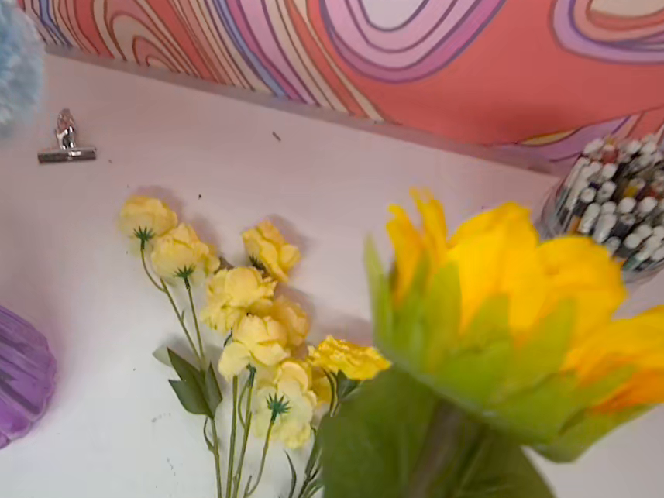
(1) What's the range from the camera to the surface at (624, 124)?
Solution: 587 millimeters
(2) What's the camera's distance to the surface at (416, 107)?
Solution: 616 millimeters
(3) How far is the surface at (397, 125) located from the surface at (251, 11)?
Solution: 211 millimeters
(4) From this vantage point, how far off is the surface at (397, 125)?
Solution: 641 millimeters
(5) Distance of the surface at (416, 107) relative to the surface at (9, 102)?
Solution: 506 millimeters
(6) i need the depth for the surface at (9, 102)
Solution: 163 millimeters
